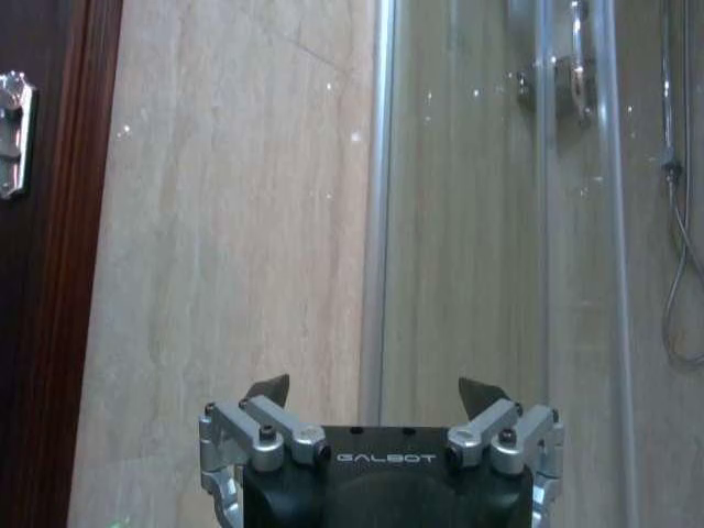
<question>How much more remote from the camera is the spot at pixel <374, 45> than the spot at pixel <221, 40>? Give it in centimetres. Roughly is fine. Tell me briefly.</question>
<answer>by 21 cm</answer>
<question>how far apart the spot at pixel <360, 128> and the spot at pixel <561, 83>
Give it in centimetres. Roughly is fine. Tell me briefly.</question>
<answer>About 40 cm apart.</answer>
<question>The spot at pixel <360, 128> further away than the spot at pixel <462, 217>? Write 1 for yes and 0 for no.</question>
<answer>1</answer>
<question>For the log: distance between the spot at pixel <374, 45> and the spot at pixel <462, 217>? Give it in centimetres. Roughly is fine. Tell me briefly.</question>
<answer>They're about 40 cm apart.</answer>
<question>Report the point-to-point distance between the spot at pixel <552, 334> and the spot at pixel <329, 43>. Give it in centimetres. Roughly is fine. Tell me briefly.</question>
<answer>Close to 59 cm.</answer>
<question>Say the depth of the spot at pixel <561, 83>. Give it in centimetres. Roughly is fine. Tell me briefly.</question>
<answer>About 51 cm from the camera.</answer>
<question>If you measured from the camera, would the spot at pixel <552, 334> or the spot at pixel <329, 43> be closer? Tell me briefly.</question>
<answer>The spot at pixel <552, 334>, by the look of it.</answer>
